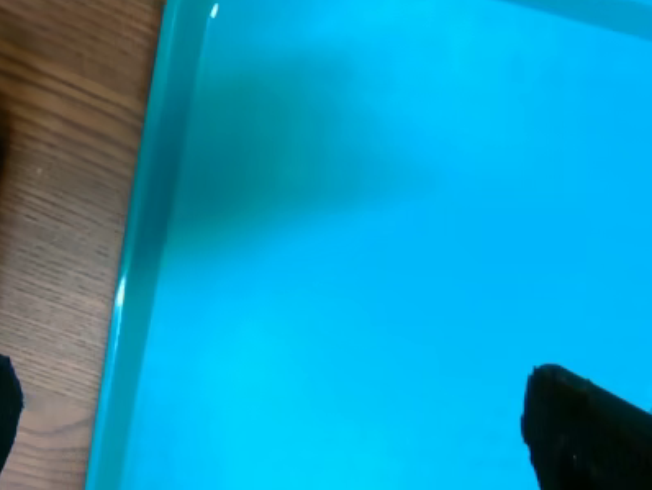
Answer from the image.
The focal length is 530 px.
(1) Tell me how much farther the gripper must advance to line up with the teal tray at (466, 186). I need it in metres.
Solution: 0.146
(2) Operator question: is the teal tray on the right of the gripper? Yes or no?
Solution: Yes
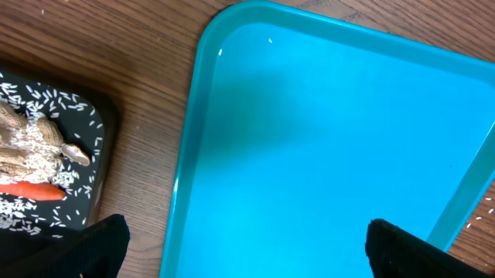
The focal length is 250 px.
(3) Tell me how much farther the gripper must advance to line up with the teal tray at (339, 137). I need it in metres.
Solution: 0.145
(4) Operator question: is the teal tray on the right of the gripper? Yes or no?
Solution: Yes
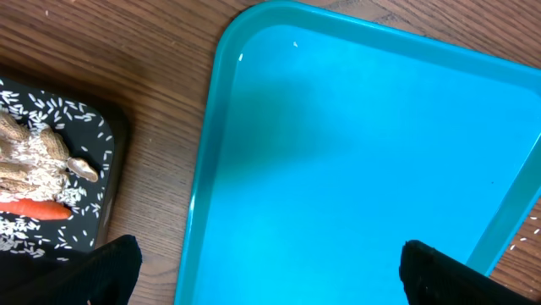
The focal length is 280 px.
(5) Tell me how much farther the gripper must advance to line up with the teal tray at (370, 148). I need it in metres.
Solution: 0.146
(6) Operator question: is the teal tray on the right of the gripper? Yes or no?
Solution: Yes
